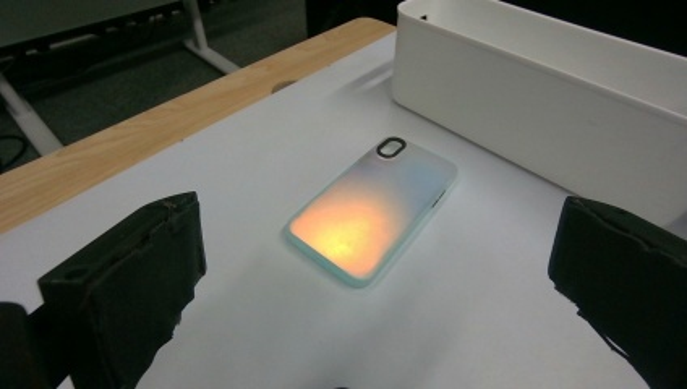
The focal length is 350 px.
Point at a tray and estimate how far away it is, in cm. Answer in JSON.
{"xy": [543, 81], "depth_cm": 25.6}
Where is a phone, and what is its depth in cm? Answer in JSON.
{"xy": [371, 213], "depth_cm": 26.9}
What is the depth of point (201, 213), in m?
0.264
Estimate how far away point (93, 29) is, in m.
1.686
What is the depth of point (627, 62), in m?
0.290
